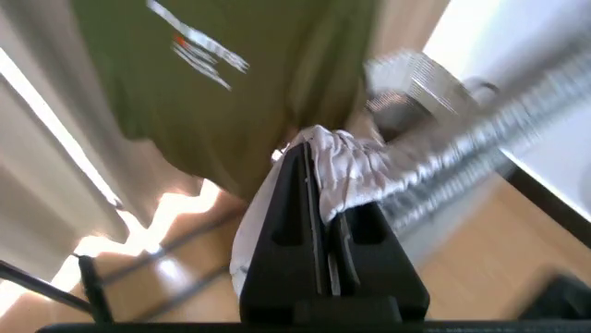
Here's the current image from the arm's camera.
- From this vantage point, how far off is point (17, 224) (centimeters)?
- 66.4 centimeters
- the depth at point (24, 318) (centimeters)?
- 80.1 centimeters
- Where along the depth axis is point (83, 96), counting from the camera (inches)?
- 20.3 inches
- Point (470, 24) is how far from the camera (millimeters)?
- 1122 millimeters
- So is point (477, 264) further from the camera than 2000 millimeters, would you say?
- no
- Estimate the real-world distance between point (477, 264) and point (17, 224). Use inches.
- 52.9 inches
